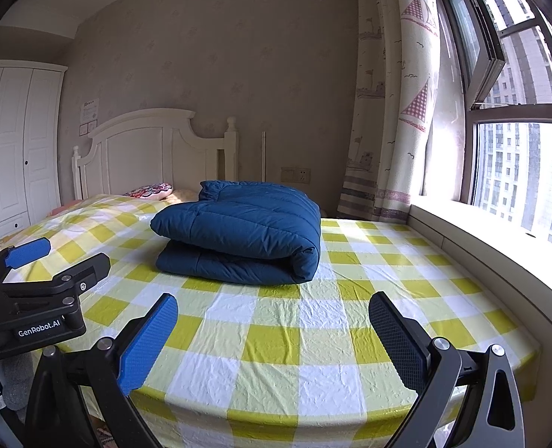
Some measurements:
Operator: Which of these two is further from the camera: point 297,249, point 307,354?
Robot: Point 297,249.
Operator: Please tell me the depth of point 376,287 as seen from the camera. In cm, please.
Robot: ~31.5 centimeters.
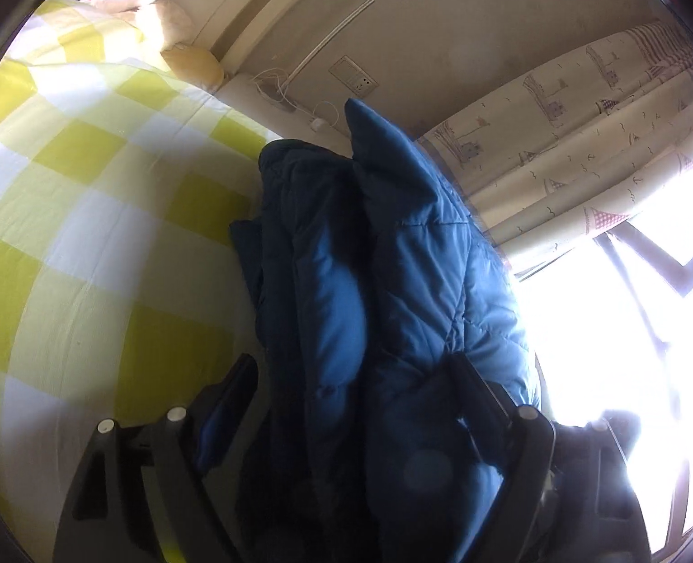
Operator: Which of these two is further from the camera: point 193,155, point 436,222?
Robot: Point 193,155.
Operator: Please tell me the depth of point 163,265 as seen from the camera. In cm, please.
Robot: ~12.4 centimeters.
